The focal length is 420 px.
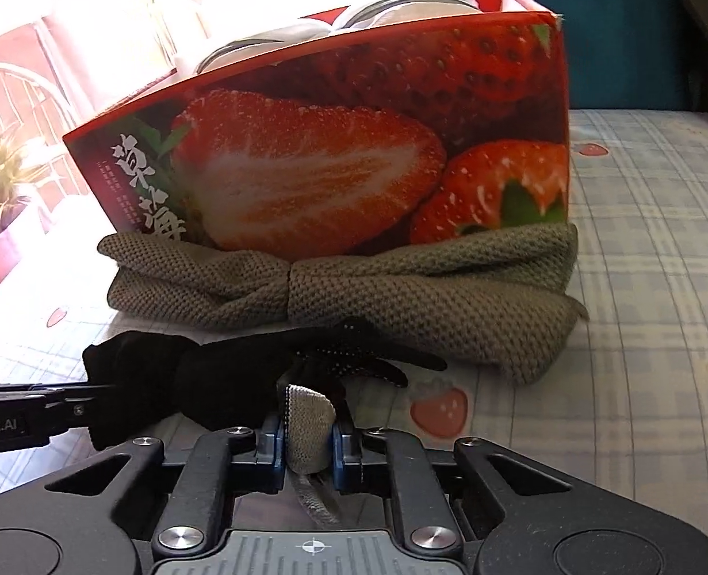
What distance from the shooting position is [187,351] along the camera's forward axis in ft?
0.63

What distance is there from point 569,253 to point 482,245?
0.04 metres

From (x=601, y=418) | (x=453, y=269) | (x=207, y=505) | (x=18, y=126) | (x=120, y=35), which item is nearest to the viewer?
(x=207, y=505)

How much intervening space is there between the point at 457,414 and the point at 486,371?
0.079 feet

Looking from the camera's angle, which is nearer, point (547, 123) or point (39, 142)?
point (547, 123)

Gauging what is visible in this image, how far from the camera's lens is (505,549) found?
5.1cm

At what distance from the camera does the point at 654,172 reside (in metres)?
0.26

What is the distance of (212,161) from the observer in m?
0.22

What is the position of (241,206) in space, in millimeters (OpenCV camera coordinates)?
(-66, -48, 244)

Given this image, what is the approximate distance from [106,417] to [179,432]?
37mm

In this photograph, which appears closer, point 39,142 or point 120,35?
point 39,142

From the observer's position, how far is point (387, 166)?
0.20 m

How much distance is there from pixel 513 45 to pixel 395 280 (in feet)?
0.37

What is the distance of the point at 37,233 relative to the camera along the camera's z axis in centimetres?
49.3

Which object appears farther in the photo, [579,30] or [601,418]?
[579,30]

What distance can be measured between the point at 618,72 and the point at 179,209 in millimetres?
435

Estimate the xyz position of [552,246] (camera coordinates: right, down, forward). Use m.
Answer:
(0.088, -0.019, 0.175)

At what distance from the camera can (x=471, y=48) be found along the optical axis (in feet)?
0.50

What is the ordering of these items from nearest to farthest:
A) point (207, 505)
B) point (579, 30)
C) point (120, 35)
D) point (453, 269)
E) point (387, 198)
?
1. point (207, 505)
2. point (453, 269)
3. point (387, 198)
4. point (579, 30)
5. point (120, 35)

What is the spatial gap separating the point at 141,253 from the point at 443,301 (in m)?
0.19

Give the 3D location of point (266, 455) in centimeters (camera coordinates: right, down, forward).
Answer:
(-1.9, 3.7, 8.8)

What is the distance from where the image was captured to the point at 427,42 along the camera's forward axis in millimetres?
155

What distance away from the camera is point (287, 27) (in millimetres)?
300
